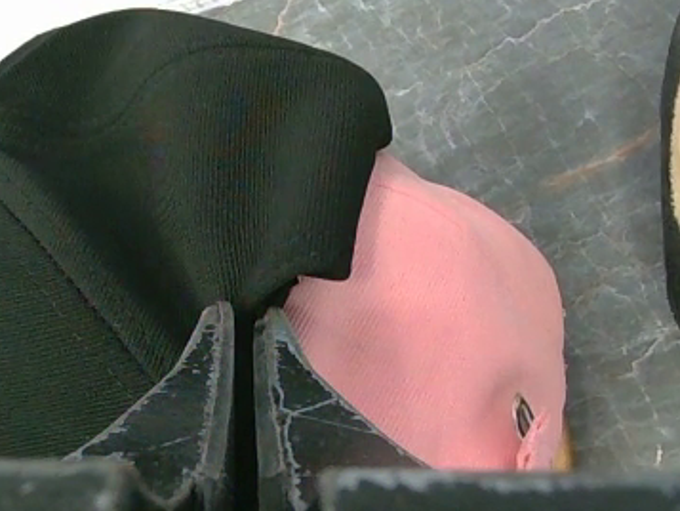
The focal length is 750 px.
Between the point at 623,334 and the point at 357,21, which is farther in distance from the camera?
the point at 357,21

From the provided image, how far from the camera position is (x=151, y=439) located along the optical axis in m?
0.082

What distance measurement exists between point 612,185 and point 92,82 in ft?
0.868

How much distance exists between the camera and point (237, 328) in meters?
0.134

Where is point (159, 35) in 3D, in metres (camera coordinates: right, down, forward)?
(-0.047, -0.057, 0.188)

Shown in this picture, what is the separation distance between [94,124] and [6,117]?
24 mm

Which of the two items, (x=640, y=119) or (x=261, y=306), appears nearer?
(x=261, y=306)

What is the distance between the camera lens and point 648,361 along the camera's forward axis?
34.2 centimetres

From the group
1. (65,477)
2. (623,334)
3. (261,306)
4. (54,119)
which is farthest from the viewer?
(623,334)

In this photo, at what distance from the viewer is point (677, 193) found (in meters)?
0.240

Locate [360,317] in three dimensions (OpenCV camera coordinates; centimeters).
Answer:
(0.4, 1.5, 17.7)

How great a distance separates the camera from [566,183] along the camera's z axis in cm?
37.6

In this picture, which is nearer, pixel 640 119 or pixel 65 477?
pixel 65 477

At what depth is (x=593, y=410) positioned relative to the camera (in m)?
0.344

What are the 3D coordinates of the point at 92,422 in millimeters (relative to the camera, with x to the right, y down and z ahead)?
(-51, 34, 149)

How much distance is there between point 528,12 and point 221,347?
1.133ft

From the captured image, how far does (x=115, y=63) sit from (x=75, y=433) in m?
0.095

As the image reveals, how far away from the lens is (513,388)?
8.11 inches

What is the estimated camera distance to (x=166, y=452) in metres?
0.078

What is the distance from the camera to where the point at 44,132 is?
181 mm

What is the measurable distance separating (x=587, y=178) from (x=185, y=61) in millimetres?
248

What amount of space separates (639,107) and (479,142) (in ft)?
0.250

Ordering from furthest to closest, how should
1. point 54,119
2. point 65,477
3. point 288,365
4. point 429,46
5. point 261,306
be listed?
point 429,46 > point 54,119 > point 261,306 > point 288,365 > point 65,477
